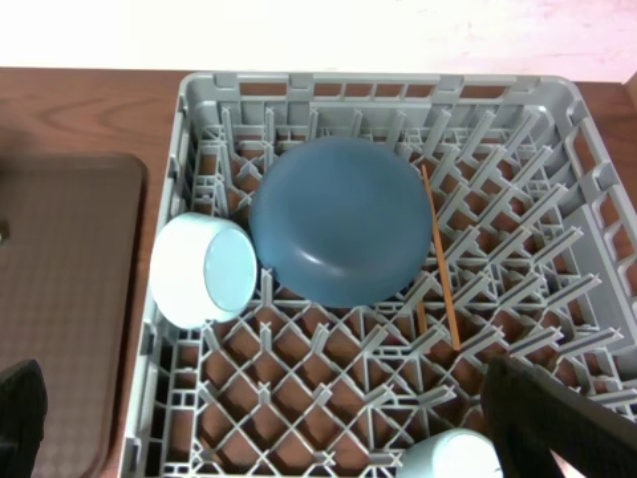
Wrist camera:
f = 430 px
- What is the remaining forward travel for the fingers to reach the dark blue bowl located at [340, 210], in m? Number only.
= 0.334
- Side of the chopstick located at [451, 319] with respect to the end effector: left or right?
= right
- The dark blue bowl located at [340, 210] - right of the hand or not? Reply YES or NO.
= YES.
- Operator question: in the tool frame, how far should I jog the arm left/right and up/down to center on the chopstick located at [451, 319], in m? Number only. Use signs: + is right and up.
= 0.200, -0.201
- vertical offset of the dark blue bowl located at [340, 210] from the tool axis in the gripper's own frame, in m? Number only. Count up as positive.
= -0.085
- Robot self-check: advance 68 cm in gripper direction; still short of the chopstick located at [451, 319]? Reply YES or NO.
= NO.
